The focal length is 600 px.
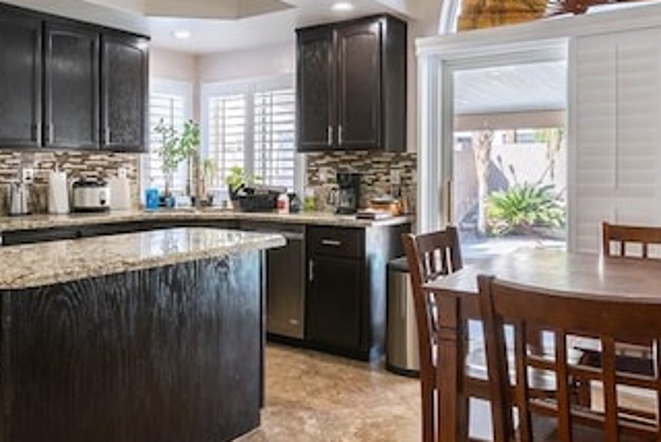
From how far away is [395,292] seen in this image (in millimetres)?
3910

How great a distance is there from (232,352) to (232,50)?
11.1 feet

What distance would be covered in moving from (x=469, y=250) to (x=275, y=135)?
6.49 feet

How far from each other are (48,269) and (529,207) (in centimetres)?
301

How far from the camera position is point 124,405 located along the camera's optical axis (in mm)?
2282

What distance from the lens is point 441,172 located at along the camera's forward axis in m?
4.26

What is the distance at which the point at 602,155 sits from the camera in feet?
11.6

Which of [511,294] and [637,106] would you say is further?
[637,106]

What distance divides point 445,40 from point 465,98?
0.44 metres

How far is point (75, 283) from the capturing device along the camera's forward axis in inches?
81.2

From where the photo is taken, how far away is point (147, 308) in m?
2.35

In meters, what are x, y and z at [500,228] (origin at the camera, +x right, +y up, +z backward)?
(1.13, -0.04, -4.09)

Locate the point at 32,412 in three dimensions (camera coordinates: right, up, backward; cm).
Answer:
(-97, -62, -195)

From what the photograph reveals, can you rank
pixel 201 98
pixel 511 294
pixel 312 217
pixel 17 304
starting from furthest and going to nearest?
pixel 201 98 → pixel 312 217 → pixel 17 304 → pixel 511 294

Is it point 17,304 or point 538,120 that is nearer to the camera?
point 17,304

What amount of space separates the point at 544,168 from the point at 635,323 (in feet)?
9.23

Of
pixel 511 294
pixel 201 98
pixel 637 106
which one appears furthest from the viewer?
pixel 201 98

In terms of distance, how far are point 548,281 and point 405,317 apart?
1857 mm

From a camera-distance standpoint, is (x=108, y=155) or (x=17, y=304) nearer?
(x=17, y=304)

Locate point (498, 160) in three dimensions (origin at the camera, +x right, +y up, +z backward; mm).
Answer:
(1117, 419, -4049)

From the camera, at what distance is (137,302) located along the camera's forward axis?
7.55 ft

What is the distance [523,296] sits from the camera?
132 centimetres

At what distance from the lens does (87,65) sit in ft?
13.8
